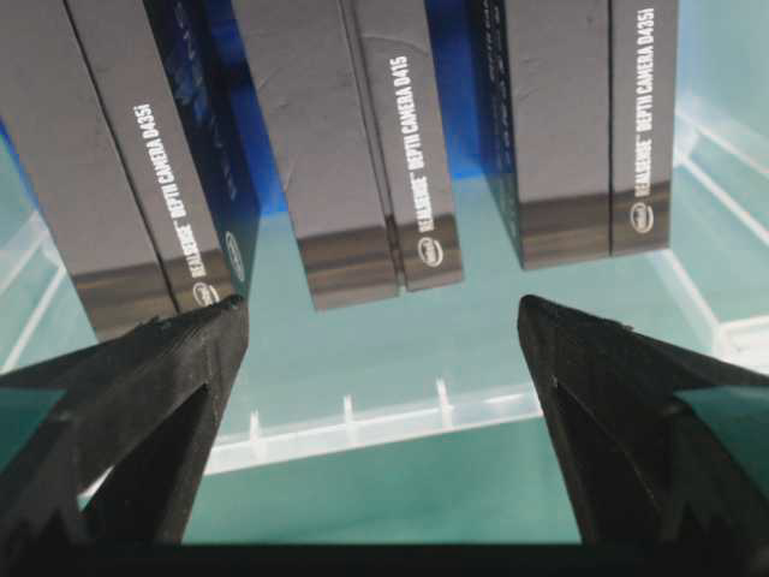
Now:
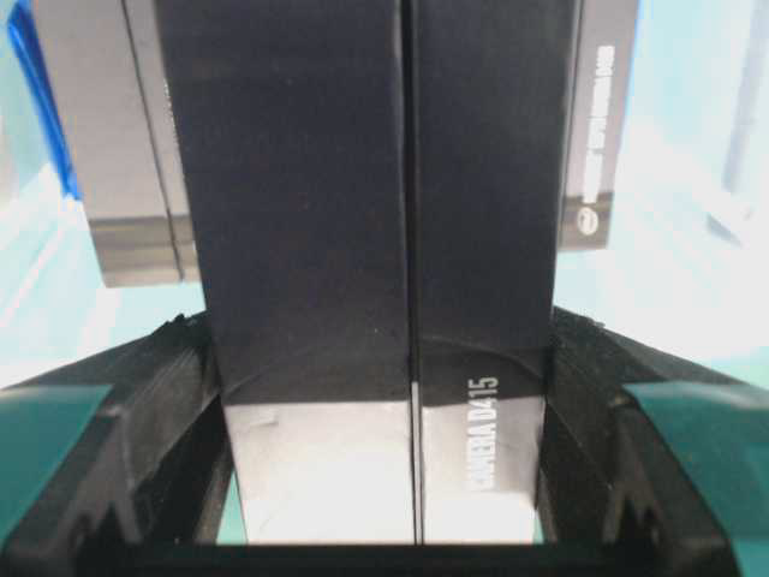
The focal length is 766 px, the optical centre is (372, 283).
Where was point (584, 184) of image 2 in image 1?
[635, 176]
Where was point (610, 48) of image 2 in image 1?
[651, 12]
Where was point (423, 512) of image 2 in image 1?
out of view
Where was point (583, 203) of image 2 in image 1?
[635, 197]
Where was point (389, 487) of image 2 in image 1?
out of view
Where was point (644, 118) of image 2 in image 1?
[694, 85]
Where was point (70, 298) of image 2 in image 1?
hidden
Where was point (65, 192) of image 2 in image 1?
hidden
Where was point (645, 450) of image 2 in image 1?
on the gripper
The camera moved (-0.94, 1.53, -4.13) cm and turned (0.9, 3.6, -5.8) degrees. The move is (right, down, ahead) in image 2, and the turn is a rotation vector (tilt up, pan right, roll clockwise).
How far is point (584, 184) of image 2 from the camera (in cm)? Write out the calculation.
In image 1: (635, 176)
Lens distortion: small
Without the rotation = (635, 176) rotated by (-0.9, -3.6, 5.8) degrees = (591, 214)
Disparity in y = 214 − 184 = 30 px
Pixels from centre = 214 − 283 = -69 px
Depth = (focal length × move down − pixels from centre × move ahead) ÷ disparity = (766 × 1.53 − (-69) × (-4.13)) ÷ 30 = (1171.98 − 284.97) ÷ 30 = 887.01 ÷ 30 = 29.6 cm
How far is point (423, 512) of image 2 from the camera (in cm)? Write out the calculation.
In image 1: out of view, so can't triangulate
Estimated depth ≈ 15.0 cm
